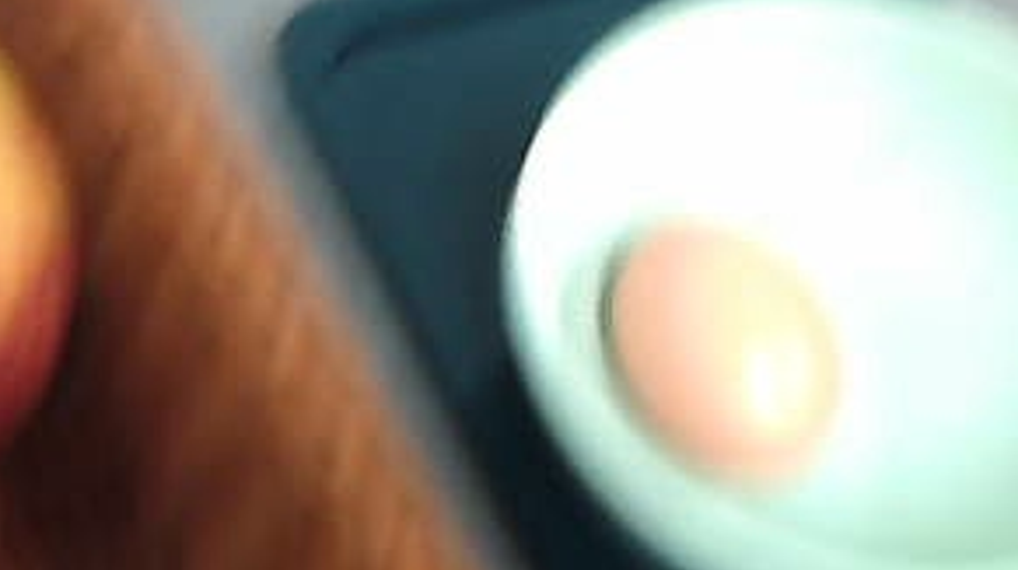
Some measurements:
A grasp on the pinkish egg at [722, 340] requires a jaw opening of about 6 cm.
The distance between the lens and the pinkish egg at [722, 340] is 32 cm.
